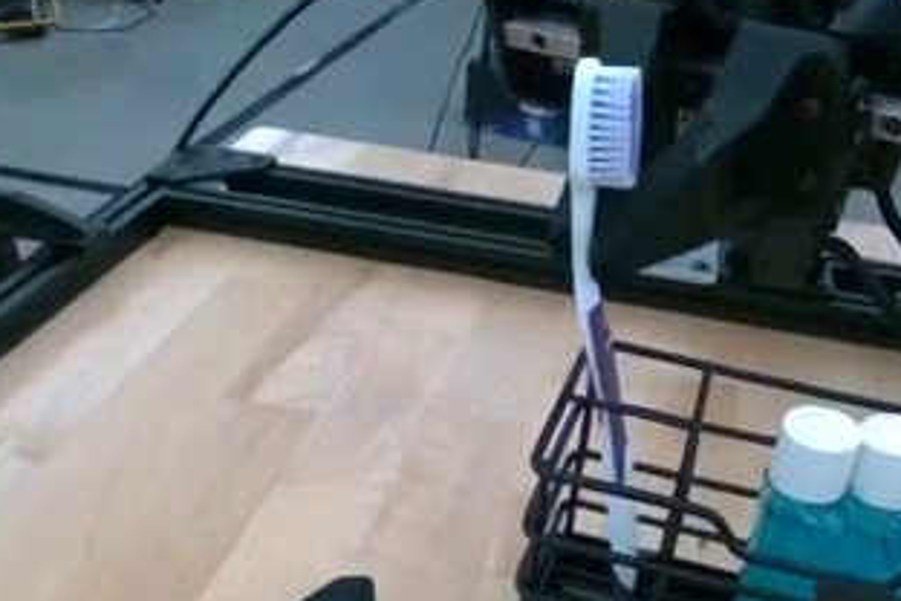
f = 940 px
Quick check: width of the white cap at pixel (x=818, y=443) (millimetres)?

21 millimetres

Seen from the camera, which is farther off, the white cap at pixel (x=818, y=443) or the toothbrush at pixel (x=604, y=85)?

the white cap

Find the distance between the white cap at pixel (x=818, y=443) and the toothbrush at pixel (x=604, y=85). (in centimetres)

11.4 centimetres

